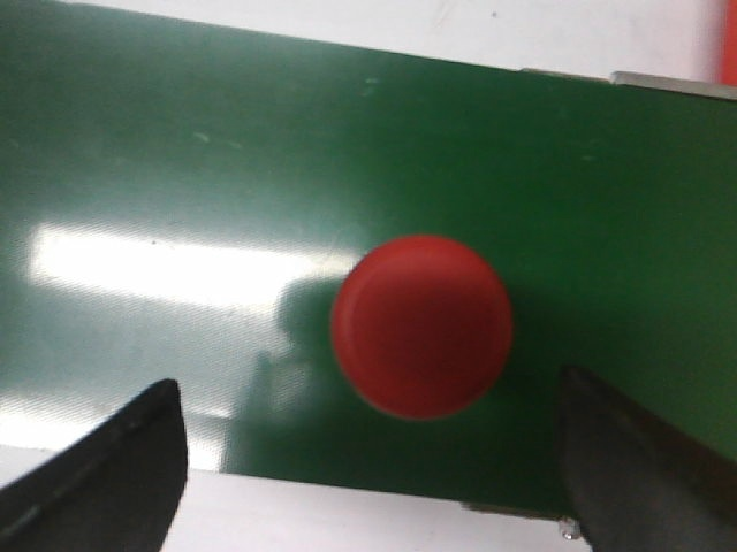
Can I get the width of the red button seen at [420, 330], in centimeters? 4.4cm
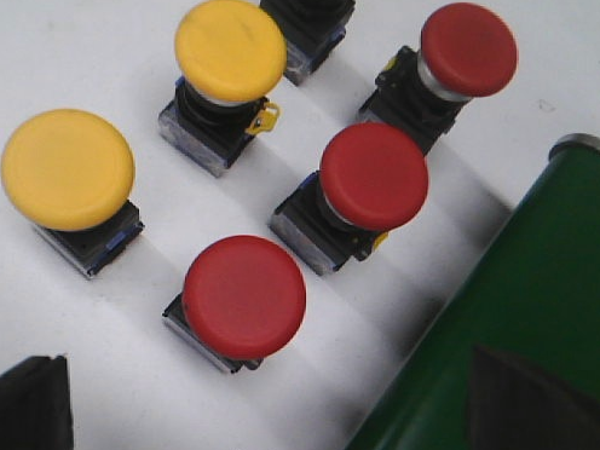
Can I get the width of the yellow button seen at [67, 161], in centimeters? 3.8cm
